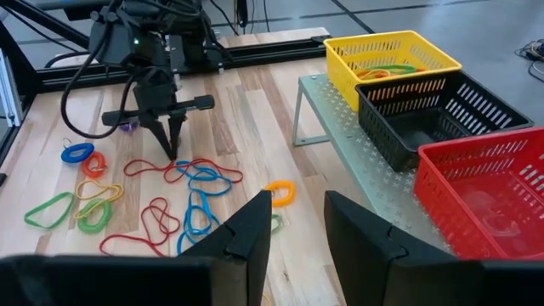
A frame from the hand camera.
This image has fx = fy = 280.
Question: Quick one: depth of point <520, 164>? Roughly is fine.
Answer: Roughly 295 millimeters from the viewpoint.

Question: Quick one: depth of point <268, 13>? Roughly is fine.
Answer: Roughly 3217 millimeters from the viewpoint.

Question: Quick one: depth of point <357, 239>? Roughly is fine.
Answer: Roughly 73 millimeters from the viewpoint.

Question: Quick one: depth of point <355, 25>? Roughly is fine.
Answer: Roughly 3006 millimeters from the viewpoint.

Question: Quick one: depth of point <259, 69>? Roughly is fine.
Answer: Roughly 707 millimeters from the viewpoint.

